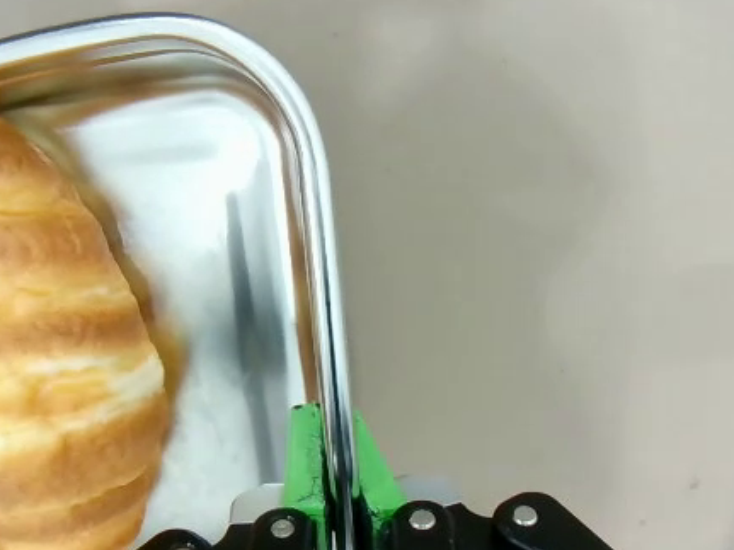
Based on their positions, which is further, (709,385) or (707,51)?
(709,385)

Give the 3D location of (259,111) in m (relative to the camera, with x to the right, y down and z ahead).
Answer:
(-0.028, -0.043, 0.157)

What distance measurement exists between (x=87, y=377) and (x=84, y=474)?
0.027 meters

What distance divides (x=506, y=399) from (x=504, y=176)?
71mm

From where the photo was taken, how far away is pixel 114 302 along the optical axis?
15.2 cm

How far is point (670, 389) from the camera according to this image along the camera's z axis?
19.2 cm

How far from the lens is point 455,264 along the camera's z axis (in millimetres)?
178

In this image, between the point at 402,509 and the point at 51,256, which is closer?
the point at 402,509

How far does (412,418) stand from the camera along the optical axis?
192 mm

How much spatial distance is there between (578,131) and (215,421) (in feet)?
0.454

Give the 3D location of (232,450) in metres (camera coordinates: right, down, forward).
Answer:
(-0.043, 0.055, 0.186)

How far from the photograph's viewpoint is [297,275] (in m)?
0.170

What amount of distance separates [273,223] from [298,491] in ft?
0.254

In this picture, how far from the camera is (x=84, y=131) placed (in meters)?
0.153

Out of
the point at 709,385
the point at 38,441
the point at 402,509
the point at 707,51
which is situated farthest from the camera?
the point at 709,385

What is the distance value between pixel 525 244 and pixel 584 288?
0.024m

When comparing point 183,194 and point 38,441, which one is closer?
point 38,441

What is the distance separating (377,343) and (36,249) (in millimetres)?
101

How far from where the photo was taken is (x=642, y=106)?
16.5cm

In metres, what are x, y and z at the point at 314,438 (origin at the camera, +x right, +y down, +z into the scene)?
(-0.012, 0.036, 0.132)

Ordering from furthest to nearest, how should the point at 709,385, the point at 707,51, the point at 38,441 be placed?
the point at 709,385 → the point at 707,51 → the point at 38,441

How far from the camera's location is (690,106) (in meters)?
0.165

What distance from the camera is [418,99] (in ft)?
0.538
